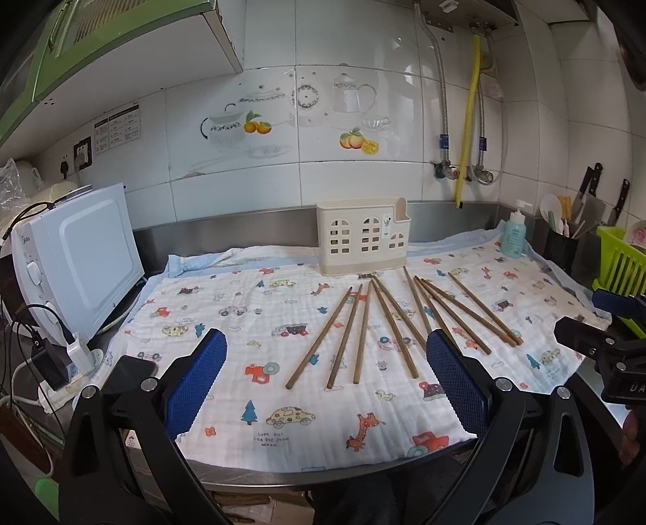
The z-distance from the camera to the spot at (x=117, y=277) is 39.8 cm.
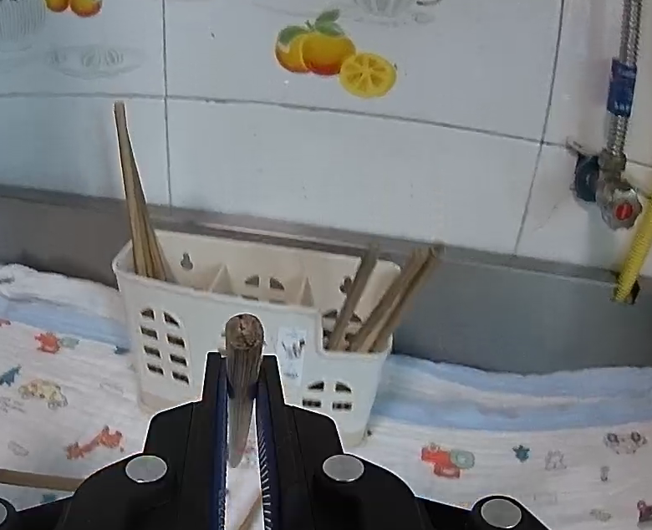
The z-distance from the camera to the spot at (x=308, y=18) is 37.9 cm.
